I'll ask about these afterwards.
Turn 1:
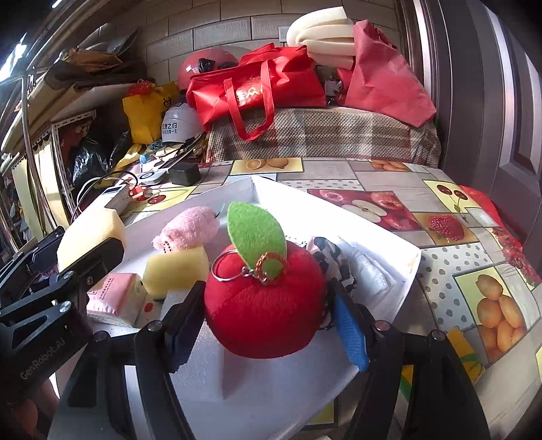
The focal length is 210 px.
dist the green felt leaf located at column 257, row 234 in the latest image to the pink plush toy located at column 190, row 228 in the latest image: 4.4 inches.
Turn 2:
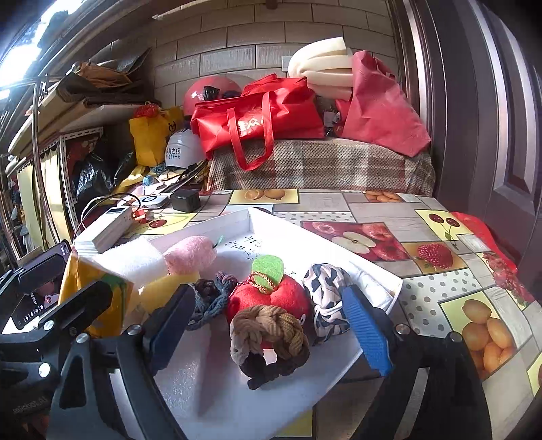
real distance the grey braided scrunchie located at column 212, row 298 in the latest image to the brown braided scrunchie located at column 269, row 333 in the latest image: 2.6 inches.
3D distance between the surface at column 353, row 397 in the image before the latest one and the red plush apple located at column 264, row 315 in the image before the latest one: 3.8 inches.
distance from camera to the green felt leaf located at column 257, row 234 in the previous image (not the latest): 3.9 inches.
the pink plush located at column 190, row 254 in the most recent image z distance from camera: 8.2 inches.
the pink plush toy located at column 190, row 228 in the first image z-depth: 7.4 inches.
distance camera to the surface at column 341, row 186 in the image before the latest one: 14.0 inches.
